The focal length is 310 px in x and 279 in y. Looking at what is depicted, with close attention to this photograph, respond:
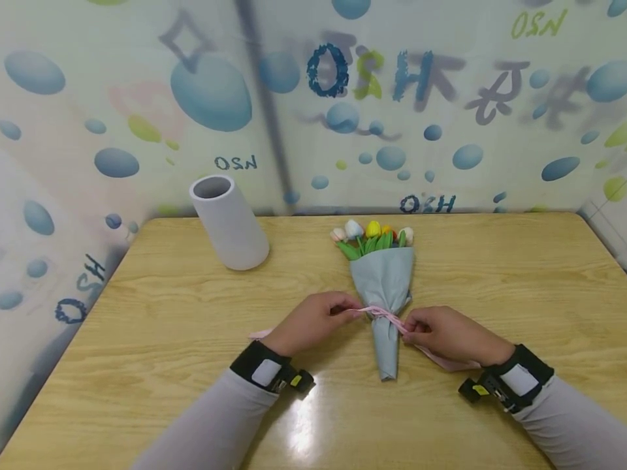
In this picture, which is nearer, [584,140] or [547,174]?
[584,140]

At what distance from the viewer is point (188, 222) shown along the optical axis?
75.0 cm

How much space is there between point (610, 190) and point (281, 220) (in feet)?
2.329

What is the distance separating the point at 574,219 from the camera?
637 millimetres

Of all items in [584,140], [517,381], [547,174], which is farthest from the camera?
[547,174]

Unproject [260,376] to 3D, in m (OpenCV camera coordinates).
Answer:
(-0.064, 0.193, 0.393)

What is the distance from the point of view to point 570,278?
0.530 metres

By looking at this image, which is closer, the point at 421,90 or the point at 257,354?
the point at 257,354

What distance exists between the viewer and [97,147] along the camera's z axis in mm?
605

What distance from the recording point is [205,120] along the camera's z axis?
54.8 cm

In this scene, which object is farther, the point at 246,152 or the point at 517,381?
the point at 246,152

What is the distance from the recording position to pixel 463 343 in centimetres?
38.5

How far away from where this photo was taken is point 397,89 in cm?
48.9

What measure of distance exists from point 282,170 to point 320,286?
0.266 meters

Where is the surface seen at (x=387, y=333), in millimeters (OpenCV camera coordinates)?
(114, 171, 471)

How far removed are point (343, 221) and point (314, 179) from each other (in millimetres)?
118

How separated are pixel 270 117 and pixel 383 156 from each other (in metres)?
0.225

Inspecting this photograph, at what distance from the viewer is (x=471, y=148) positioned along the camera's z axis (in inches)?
22.17

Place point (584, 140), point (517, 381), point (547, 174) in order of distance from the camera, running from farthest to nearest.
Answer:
point (547, 174) > point (584, 140) > point (517, 381)

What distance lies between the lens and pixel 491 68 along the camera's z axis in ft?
1.478

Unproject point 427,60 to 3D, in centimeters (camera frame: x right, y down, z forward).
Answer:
(17.2, -29.3, 45.0)

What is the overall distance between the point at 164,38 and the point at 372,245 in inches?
18.94

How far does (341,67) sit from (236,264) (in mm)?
420
